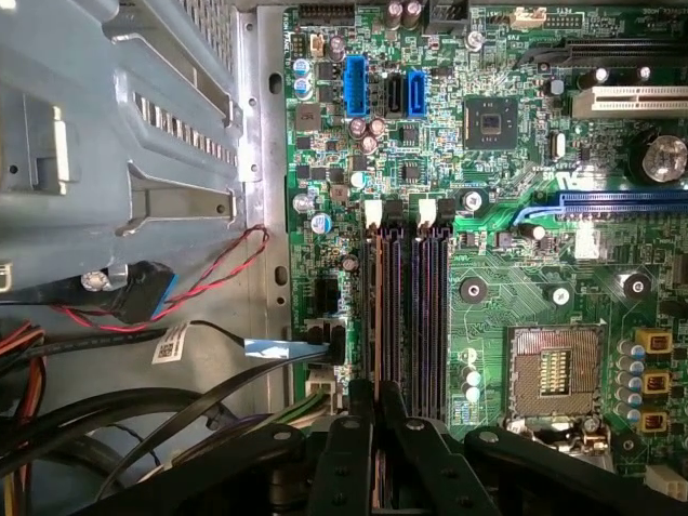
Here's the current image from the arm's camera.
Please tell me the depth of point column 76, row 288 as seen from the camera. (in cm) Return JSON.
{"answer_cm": 12.0}
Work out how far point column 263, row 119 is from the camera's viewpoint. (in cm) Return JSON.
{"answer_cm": 18.8}
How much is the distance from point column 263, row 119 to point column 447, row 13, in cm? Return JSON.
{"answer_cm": 8.6}
